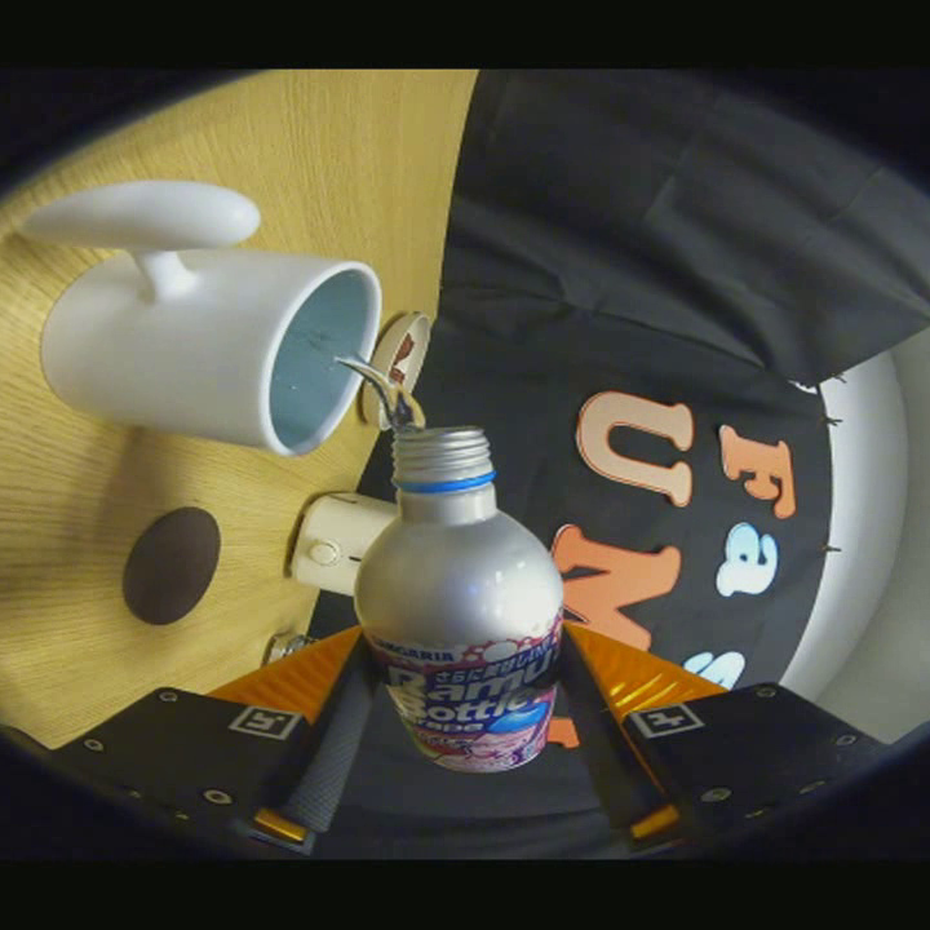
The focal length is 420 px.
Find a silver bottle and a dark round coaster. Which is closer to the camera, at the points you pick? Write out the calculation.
Silver bottle: at (459, 592), depth ≈ 10.2 cm
Dark round coaster: at (177, 547), depth ≈ 21.2 cm
Comparison: 10.2 < 21.2
Answer: silver bottle
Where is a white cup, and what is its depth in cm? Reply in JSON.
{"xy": [200, 331], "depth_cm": 7.8}
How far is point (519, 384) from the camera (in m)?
0.798
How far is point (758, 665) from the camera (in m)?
0.690
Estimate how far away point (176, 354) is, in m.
0.080
